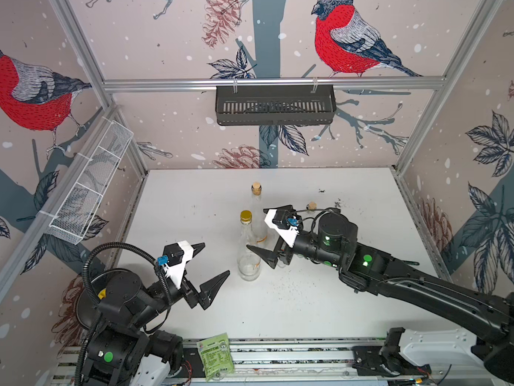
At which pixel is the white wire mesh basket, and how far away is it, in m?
(69, 225), 0.728 m
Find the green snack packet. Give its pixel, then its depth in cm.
(216, 355), 74.8 cm
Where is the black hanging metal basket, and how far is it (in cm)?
(235, 105), 95.2 cm
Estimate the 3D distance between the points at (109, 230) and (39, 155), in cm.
39.6
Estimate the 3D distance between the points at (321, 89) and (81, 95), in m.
0.791
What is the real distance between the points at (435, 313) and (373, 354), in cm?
37.5
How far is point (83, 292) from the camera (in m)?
0.762
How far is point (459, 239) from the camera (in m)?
0.885
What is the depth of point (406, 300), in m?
0.485
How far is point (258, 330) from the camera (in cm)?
81.4
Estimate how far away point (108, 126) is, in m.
0.908
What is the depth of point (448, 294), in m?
0.449
